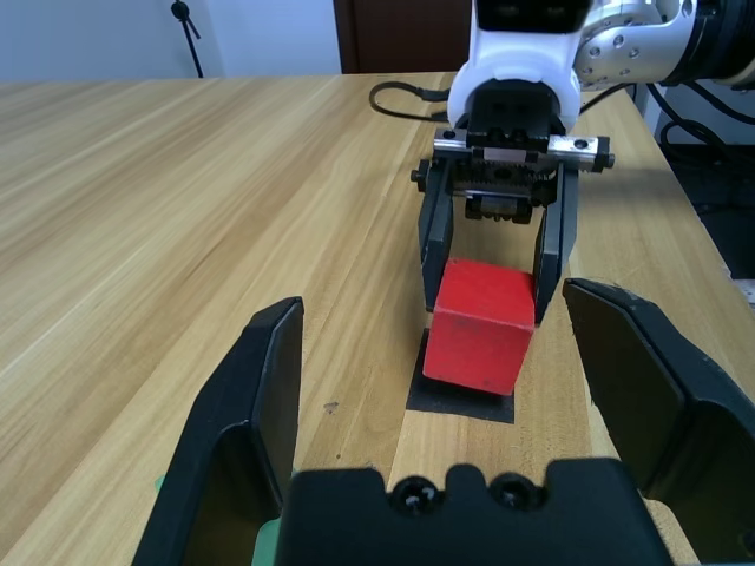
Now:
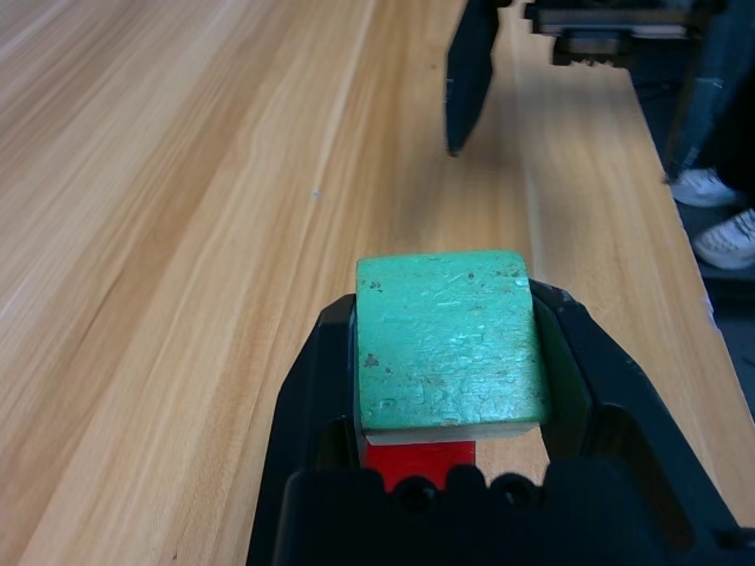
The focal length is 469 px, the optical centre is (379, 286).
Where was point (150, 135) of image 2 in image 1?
[253, 162]
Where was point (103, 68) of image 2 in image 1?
[219, 127]
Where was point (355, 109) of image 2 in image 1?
[417, 148]
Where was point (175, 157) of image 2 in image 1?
[271, 175]
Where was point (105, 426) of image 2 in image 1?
[202, 327]
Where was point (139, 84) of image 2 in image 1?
[247, 135]
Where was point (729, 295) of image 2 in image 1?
out of view
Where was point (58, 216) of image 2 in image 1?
[177, 206]
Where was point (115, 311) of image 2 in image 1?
[216, 260]
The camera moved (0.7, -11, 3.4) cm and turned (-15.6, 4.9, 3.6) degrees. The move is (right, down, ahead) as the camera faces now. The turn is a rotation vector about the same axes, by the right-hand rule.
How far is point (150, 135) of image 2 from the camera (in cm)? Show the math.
In image 1: (253, 162)
Lens distortion: small
Without the rotation = (253, 162) rotated by (15.6, -4.9, -3.6) degrees = (177, 16)
Shift in y = 16 − 135 = -119 px
Pixels from centre = 16 − 286 = -270 px
Depth = (focal length × move down − pixels from centre × move ahead) ÷ shift = (469 × (-11) − (-270) × 3.4) ÷ (-119) = (-5159 − (-918)) ÷ (-119) = -4241 ÷ (-119) = 35.6 cm
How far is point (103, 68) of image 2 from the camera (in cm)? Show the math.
In image 1: (219, 127)
Lens distortion: small
Without the rotation = (219, 127) rotated by (15.6, -4.9, -3.6) degrees = (129, -30)
Shift in y = -30 − 68 = -98 px
Pixels from centre = -30 − 286 = -316 px
Depth = (focal length × move down − pixels from centre × move ahead) ÷ shift = (469 × (-11) − (-316) × 3.4) ÷ (-98) = (-5159 − (-1074.4)) ÷ (-98) = -4084.6 ÷ (-98) = 41.7 cm
